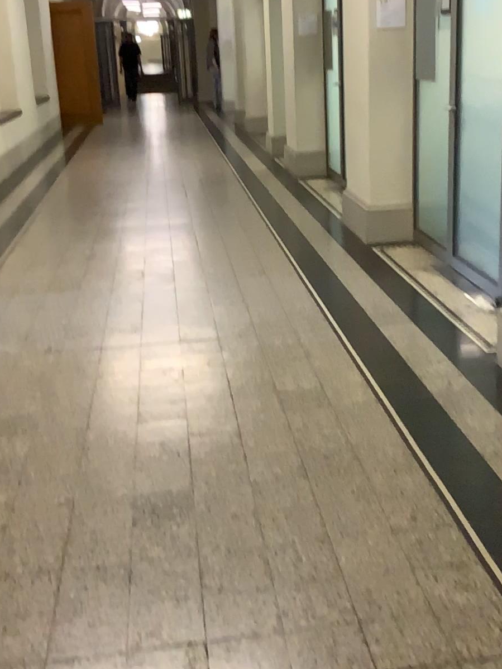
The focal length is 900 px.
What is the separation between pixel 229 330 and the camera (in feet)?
15.5

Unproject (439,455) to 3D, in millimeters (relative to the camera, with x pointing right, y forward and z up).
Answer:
(687, 3279, -443)

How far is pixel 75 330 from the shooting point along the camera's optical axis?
189 inches

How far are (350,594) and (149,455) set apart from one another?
44.8 inches

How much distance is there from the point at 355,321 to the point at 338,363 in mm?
627

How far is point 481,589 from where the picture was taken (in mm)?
2484

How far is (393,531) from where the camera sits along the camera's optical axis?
2.80 m

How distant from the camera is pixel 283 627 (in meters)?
2.38

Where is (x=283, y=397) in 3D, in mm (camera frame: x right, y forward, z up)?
(143, 3872, -268)

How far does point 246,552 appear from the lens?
2731 mm

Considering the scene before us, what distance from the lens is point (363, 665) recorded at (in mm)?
2227

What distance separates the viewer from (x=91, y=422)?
372 centimetres

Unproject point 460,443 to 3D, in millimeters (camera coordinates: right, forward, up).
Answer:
(786, 3373, -409)

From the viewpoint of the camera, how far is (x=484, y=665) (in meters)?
2.20
